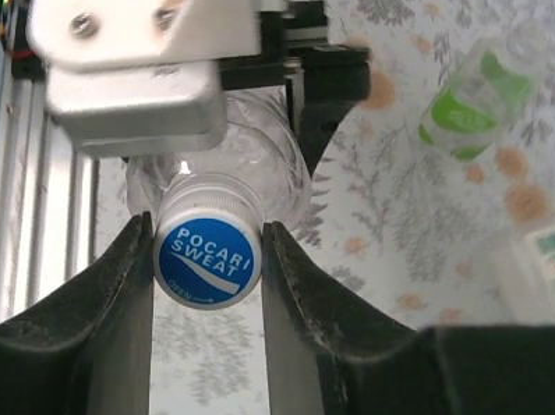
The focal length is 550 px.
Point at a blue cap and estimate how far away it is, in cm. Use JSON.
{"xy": [207, 252], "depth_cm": 11.5}
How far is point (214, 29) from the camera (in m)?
0.12
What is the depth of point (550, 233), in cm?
40.8
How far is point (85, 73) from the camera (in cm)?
13.0
